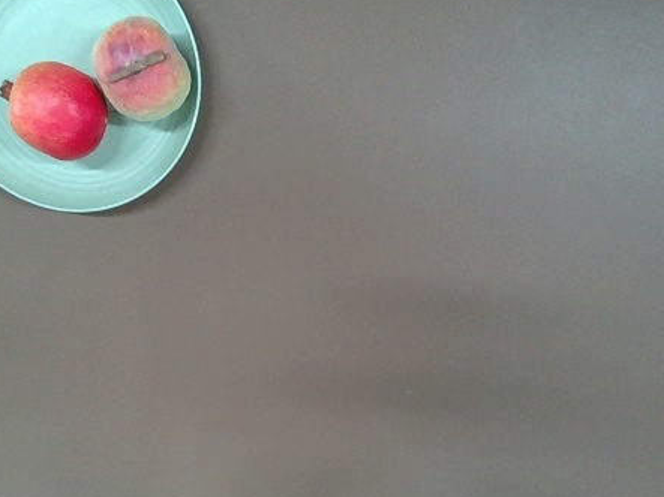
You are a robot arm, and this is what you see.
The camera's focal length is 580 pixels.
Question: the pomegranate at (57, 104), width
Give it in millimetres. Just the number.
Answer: 74

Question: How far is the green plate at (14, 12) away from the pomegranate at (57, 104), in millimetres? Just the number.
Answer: 120

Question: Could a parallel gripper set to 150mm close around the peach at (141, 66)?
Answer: yes

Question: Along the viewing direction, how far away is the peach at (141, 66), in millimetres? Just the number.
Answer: 450

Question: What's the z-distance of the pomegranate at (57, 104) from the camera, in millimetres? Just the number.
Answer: 446

